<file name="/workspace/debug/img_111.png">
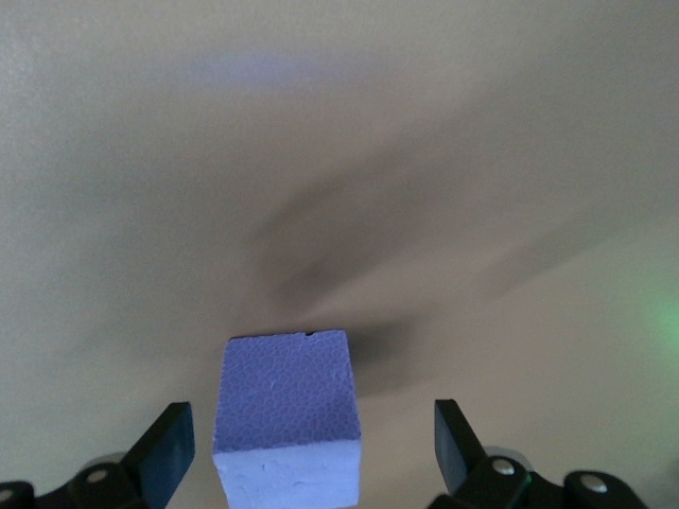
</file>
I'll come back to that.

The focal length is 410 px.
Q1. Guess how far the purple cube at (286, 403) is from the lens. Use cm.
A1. ~17.0 cm

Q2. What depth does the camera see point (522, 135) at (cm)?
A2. ~16.0 cm

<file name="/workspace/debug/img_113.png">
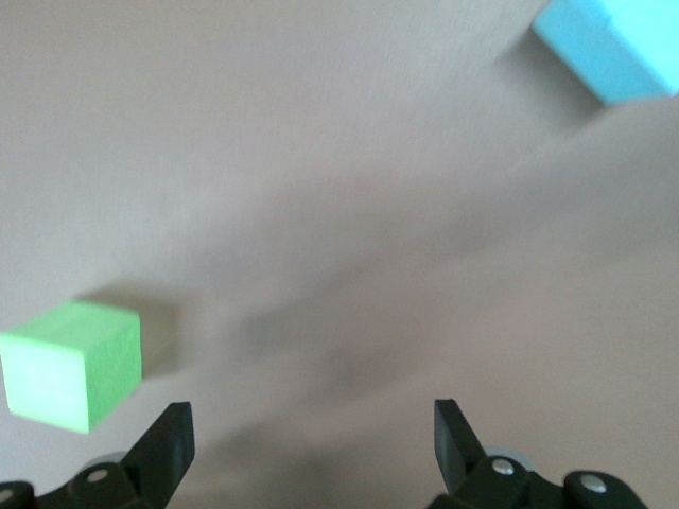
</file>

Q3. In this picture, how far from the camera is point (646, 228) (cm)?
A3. ~24.2 cm

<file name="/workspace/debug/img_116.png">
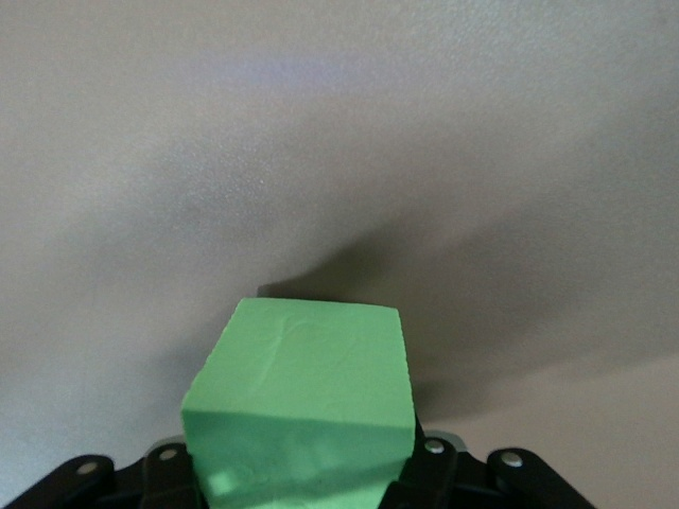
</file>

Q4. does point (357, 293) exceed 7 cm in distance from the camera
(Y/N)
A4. Y

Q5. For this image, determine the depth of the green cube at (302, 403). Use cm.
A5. ~9.8 cm

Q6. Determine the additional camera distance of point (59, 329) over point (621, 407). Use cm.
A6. ~3.3 cm

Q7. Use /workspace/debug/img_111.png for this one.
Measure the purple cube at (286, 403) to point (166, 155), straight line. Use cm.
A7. ~10.8 cm

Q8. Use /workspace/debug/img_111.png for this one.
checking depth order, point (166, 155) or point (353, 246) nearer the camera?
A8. point (166, 155)

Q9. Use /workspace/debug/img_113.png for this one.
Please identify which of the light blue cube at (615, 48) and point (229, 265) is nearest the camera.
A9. the light blue cube at (615, 48)

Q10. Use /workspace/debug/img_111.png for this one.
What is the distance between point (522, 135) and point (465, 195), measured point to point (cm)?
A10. ~3.2 cm

